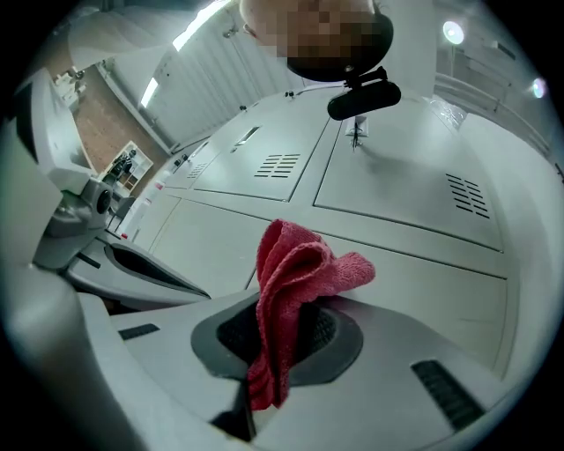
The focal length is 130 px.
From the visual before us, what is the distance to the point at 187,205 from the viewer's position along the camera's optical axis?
252 millimetres

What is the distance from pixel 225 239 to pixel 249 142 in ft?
0.78

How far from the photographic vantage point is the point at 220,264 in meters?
0.16

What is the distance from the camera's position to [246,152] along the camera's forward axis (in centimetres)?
25.8

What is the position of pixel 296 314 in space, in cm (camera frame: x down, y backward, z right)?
(5.5, -7.1, 0.9)

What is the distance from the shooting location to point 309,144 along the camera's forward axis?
0.20m

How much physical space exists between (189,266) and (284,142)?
269mm

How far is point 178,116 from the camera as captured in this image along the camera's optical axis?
2.26 metres

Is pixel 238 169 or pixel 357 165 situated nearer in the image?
pixel 357 165

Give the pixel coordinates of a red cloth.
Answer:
[290,286]

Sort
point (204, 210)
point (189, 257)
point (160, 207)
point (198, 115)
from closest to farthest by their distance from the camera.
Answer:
point (189, 257) < point (204, 210) < point (160, 207) < point (198, 115)

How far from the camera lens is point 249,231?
16.3cm

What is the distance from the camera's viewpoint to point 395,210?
0.372ft

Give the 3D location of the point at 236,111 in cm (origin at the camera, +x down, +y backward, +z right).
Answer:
(-206.3, -197.4, -84.4)

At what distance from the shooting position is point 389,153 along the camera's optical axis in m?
0.14

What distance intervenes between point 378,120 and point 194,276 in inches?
16.02

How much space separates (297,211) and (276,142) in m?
0.17

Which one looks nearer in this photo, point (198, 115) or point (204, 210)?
point (204, 210)
